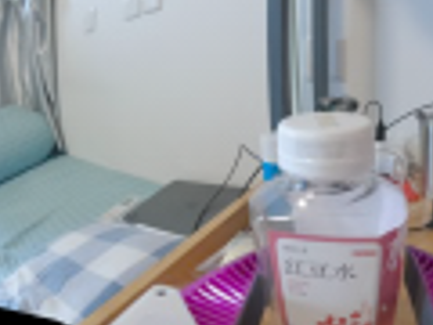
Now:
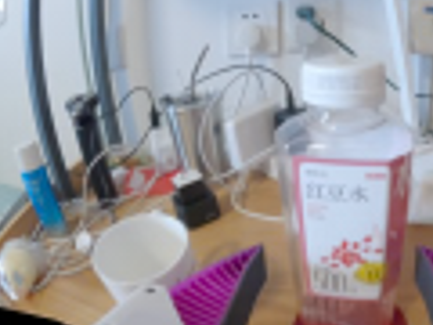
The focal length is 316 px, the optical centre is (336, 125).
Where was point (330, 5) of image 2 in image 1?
out of view
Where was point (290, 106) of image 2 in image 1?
out of view
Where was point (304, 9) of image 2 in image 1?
out of view
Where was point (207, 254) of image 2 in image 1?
out of view
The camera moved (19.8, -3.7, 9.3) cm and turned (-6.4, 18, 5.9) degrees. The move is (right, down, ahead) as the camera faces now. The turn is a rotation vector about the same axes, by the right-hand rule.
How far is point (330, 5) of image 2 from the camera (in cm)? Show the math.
Match in image 1: out of view, so can't triangulate
Estimated depth ≈ 45.4 cm
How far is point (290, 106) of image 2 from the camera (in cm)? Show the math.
Match in image 1: out of view, so can't triangulate
Estimated depth ≈ 40.9 cm
